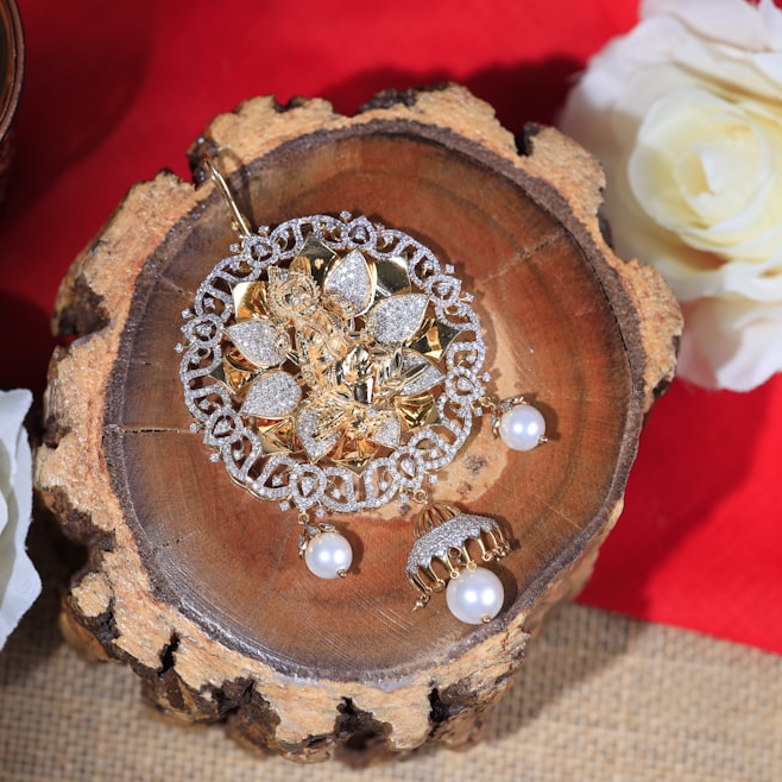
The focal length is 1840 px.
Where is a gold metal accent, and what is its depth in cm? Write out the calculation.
Position in the image: (453, 547)
Endpoints: (409, 582), (490, 518)
Span in the image = √((490 - 409)² + (582 - 518)²) = 103 px
True span ≈ 1.9 cm
Distance = focal length × true span / span in the image = 1840 × 1.9 / 103 = 33.9 cm
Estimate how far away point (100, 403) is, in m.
0.335
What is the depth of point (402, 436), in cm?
34.7
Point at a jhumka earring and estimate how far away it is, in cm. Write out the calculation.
Position in the image: (348, 390)
Endpoints: (206, 158), (498, 611)
Span in the image = √((498 - 206)² + (611 - 158)²) = 539 px
True span ≈ 10.0 cm
Distance = focal length × true span / span in the image = 1840 × 10.0 / 539 = 34.1 cm
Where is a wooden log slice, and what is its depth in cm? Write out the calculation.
Position in the image: (232, 543)
Endpoints: (165, 710), (536, 130)
Span in the image = √((536 - 165)² + (710 - 130)²) = 689 px
True span ≈ 12.6 cm
Distance = focal length × true span / span in the image = 1840 × 12.6 / 689 = 33.6 cm
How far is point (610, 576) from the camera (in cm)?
40.2
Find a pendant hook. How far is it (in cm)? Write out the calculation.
Position in the image: (228, 199)
Endpoints: (205, 155), (247, 237)
Span in the image = √((247 - 205)² + (237 - 155)²) = 92 px
True span ≈ 1.7 cm
Distance = focal length × true span / span in the image = 1840 × 1.7 / 92 = 34.0 cm
